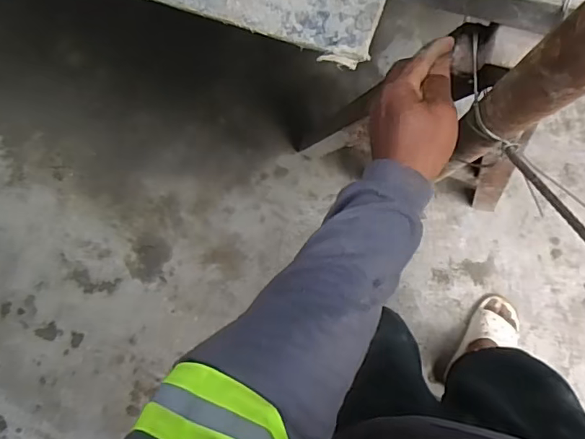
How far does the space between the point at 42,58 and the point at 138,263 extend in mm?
667

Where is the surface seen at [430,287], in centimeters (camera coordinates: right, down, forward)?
(34.0, 16.5, 125.1)

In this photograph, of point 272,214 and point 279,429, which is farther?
point 272,214

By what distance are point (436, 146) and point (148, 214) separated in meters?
1.085

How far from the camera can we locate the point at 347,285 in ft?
1.148

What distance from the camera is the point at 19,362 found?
1367 millimetres

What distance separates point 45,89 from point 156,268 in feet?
2.055

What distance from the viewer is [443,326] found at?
1258 millimetres

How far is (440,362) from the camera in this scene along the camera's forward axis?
1264 mm

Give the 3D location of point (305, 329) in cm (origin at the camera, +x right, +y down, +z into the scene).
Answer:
(0.8, 7.4, 33.7)

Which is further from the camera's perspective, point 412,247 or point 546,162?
point 546,162

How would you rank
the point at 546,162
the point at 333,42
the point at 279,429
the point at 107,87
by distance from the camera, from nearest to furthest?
the point at 279,429 → the point at 333,42 → the point at 546,162 → the point at 107,87

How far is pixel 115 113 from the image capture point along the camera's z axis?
4.411 ft

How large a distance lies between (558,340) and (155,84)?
1238 millimetres

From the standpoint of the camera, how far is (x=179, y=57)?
130.2 cm

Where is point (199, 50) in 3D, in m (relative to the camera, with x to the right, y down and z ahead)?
(-0.264, -0.477, 1.303)

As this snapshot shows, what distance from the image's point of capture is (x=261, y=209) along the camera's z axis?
1.335m

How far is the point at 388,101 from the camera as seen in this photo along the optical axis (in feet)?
1.291

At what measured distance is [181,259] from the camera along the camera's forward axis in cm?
132.4

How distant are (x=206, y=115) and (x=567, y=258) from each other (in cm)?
99.8

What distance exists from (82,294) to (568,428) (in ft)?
3.839

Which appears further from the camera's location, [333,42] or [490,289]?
[490,289]

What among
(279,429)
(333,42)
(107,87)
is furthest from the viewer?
(107,87)
